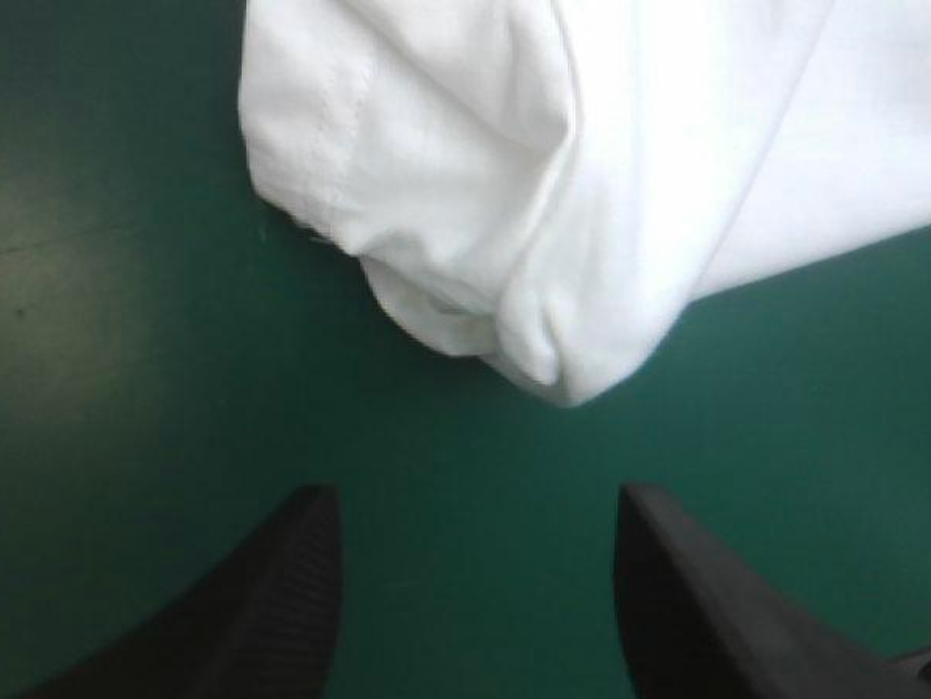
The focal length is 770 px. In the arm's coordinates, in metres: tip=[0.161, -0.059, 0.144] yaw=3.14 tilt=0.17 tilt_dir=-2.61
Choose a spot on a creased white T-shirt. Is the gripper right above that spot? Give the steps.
Creased white T-shirt: pixel (744, 120)
Where the gripper would land: (440, 392)
Offset right in the image: about 0.063 m
Offset up in the image: about 0.061 m
Image right, in the arm's axes = (cos(yaw), sin(yaw)) = (cos(3.14), sin(3.14)) = (-1.000, 0.002)
Image up, in the arm's axes = (-sin(yaw), cos(yaw)) = (-0.002, -1.000)
Move = offset right * image right + offset up * image up = 0.063 * (-1.000, 0.002) + 0.061 * (-0.002, -1.000) = (-0.063, -0.061) m
New position = tip + move = (0.161, -0.059) + (-0.063, -0.061) = (0.098, -0.120) m
Distance to move = sqrt((-0.063)^2 + (-0.061)^2) = 0.088 m
Lined up (within 0.02 m)? 0.088 >= 0.02, so no
